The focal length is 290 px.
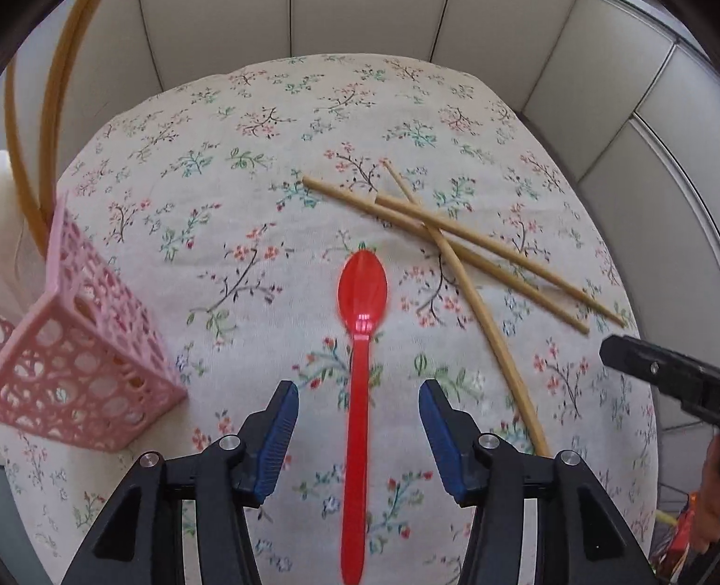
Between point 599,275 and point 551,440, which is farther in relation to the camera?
point 599,275

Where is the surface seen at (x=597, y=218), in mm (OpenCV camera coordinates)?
(693, -231, 612)

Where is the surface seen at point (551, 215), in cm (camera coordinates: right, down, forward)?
(17.5, -7.4, 21.7)

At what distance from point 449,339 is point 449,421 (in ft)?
0.25

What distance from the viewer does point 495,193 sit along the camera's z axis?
21.7cm

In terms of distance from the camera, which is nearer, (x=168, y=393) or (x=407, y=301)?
(x=168, y=393)

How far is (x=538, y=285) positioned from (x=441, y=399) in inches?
5.38

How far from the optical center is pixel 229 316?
153 mm

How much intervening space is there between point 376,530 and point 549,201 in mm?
298

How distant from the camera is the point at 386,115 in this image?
9.68 inches

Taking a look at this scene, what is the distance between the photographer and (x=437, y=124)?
252 mm

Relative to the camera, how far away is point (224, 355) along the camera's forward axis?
142mm

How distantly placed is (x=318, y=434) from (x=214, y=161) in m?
0.22

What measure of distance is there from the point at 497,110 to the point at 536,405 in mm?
341

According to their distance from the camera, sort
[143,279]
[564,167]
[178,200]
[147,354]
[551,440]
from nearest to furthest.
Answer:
[147,354], [551,440], [143,279], [178,200], [564,167]

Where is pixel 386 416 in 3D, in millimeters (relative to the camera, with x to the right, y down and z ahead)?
(14, 63, 136)

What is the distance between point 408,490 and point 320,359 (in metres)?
0.08

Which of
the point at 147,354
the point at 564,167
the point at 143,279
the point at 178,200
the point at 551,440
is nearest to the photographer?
the point at 147,354

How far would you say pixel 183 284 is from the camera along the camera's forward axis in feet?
0.52

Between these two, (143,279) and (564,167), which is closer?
(143,279)

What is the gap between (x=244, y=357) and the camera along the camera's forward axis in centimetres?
14.3

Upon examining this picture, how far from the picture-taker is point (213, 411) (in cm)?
12.7

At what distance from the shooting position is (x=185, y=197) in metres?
0.19
